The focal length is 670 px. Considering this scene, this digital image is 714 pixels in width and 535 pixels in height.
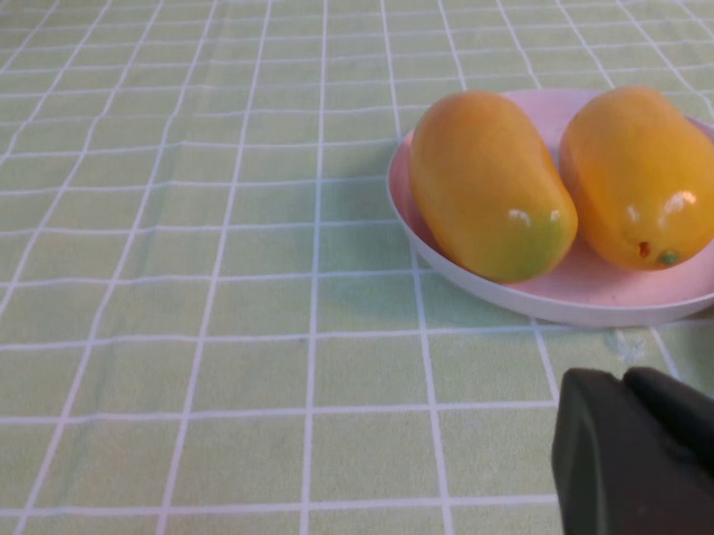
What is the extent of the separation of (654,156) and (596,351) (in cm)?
8.3

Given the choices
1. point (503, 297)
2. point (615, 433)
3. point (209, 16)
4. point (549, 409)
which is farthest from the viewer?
point (209, 16)

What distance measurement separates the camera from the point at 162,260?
1.101ft

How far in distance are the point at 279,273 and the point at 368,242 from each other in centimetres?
4.8

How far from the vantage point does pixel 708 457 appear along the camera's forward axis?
0.082 m

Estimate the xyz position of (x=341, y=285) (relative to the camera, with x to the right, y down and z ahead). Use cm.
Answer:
(-0.5, 0.4, 31.5)

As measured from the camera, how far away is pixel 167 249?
34.2 cm

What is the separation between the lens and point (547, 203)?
0.874 ft

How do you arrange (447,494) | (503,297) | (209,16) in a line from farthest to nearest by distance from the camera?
(209,16) → (503,297) → (447,494)

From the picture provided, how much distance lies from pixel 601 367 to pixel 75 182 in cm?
30.1

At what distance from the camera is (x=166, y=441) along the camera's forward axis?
0.838ft

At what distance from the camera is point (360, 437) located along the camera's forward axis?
0.827 feet

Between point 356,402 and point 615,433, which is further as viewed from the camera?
point 356,402

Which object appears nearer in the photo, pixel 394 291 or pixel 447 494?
pixel 447 494

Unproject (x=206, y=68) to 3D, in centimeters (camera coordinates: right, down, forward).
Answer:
(-10.7, -15.3, 49.6)

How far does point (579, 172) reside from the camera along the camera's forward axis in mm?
302

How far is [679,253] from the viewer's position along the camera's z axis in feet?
0.894

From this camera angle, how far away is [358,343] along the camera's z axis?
0.287 m

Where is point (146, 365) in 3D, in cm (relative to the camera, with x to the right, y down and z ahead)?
(-8.7, 3.7, 28.5)

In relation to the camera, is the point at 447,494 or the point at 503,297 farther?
the point at 503,297

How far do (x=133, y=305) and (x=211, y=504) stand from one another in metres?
0.114

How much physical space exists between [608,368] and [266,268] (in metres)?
0.160

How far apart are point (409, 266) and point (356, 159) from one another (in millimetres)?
100
